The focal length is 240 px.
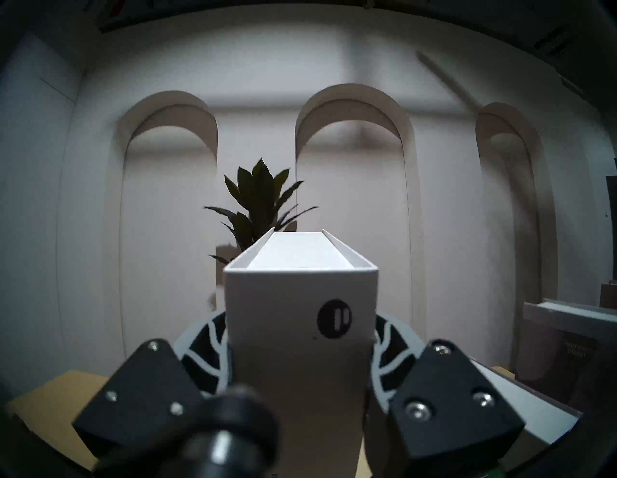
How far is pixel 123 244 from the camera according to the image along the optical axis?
1.55 m

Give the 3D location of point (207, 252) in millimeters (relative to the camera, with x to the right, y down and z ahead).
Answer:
(-644, 101, 1562)

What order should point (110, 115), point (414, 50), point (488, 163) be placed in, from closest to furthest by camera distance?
point (110, 115) → point (414, 50) → point (488, 163)

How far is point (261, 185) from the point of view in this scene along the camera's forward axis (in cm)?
110.3

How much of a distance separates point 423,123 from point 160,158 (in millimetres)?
1868

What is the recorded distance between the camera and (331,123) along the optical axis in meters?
1.66

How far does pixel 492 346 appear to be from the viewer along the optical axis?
159.0 cm

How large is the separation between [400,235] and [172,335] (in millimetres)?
1740

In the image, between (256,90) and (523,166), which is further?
(523,166)

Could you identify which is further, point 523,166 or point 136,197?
point 523,166

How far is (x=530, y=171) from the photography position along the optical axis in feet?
5.54

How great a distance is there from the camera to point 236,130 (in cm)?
144.0

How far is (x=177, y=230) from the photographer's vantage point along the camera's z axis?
1.57 metres

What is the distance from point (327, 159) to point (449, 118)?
91.7 centimetres

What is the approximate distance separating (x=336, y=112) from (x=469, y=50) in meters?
1.32

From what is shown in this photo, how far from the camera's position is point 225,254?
4.613ft

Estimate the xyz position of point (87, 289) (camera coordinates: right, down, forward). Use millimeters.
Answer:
(-1439, 348, 1345)

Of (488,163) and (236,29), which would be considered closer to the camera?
(236,29)

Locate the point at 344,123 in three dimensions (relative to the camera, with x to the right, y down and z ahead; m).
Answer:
(0.310, -0.833, 1.663)

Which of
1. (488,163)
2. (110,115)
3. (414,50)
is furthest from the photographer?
(488,163)

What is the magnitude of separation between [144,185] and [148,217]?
0.24 m

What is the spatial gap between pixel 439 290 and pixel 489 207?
858 mm

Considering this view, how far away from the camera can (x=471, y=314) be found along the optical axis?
141.0cm
